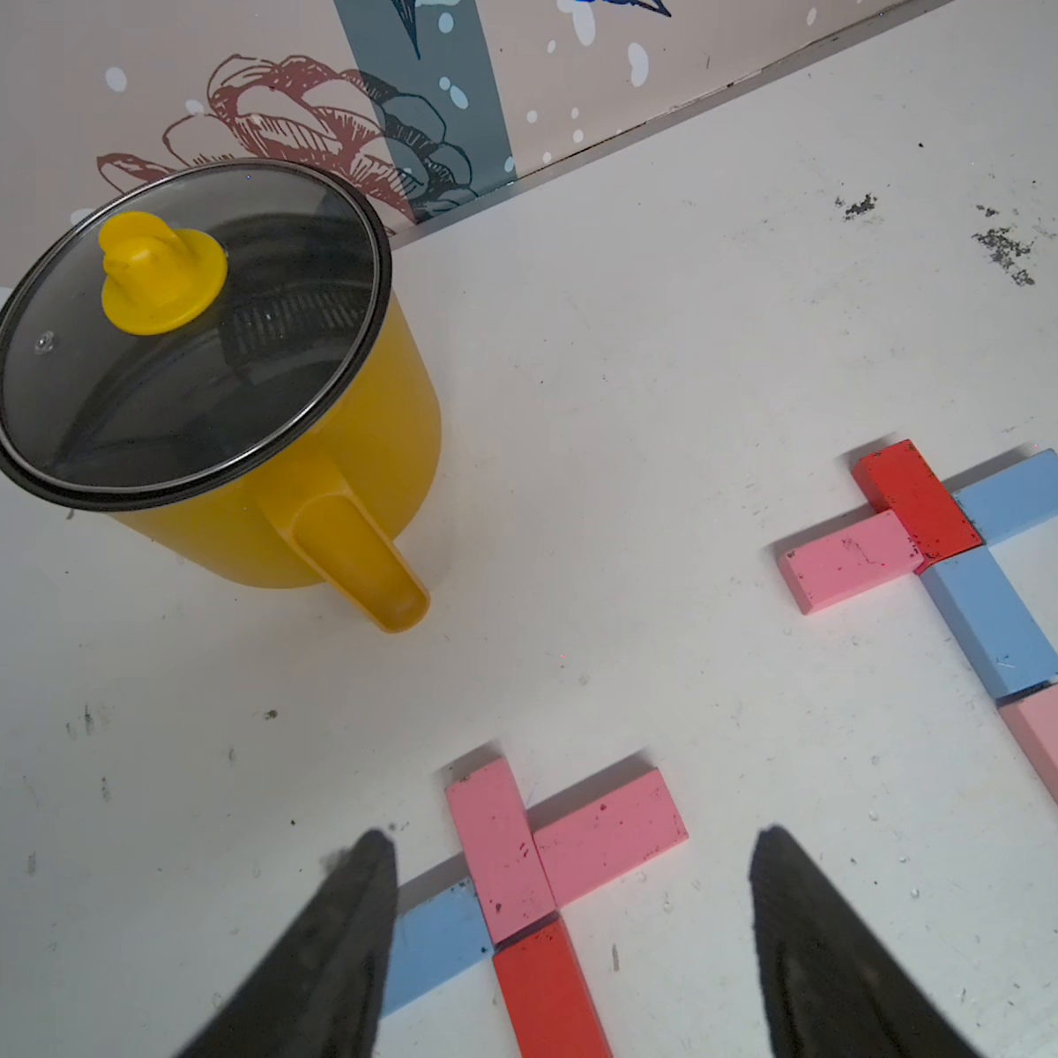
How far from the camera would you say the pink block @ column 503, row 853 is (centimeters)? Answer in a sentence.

The distance between the lens and the pink block @ column 503, row 853 is 25.0 cm.

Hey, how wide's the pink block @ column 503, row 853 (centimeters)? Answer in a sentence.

From the image, the width of the pink block @ column 503, row 853 is estimated at 2.9 cm.

